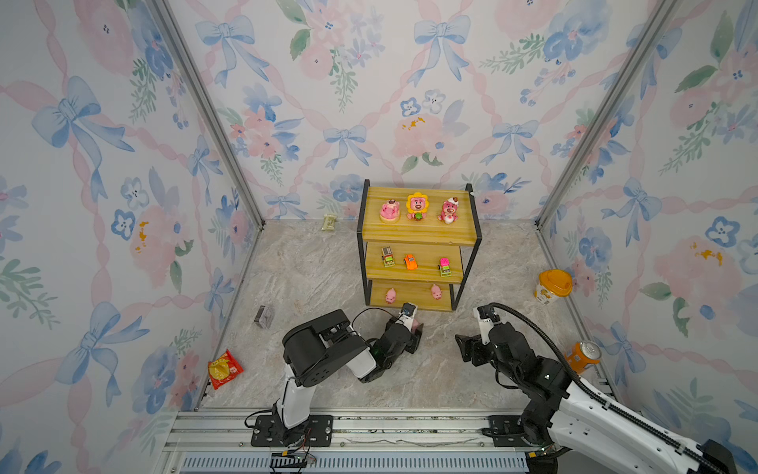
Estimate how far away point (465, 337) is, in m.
0.737
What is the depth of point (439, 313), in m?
0.966
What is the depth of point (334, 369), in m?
0.519
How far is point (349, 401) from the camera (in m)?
0.806
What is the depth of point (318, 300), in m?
1.001
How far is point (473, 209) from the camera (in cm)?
74.6
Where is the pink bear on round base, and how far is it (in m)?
(391, 212), 0.728 m
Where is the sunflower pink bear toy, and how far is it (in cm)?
(417, 204), 72.1 cm
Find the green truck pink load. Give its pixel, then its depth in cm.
(445, 266), 83.5 cm
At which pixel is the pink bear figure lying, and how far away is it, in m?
(449, 211), 0.716 m
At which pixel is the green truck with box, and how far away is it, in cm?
(387, 252), 85.5 cm
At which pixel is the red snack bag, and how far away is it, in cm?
(226, 368), 82.2 cm
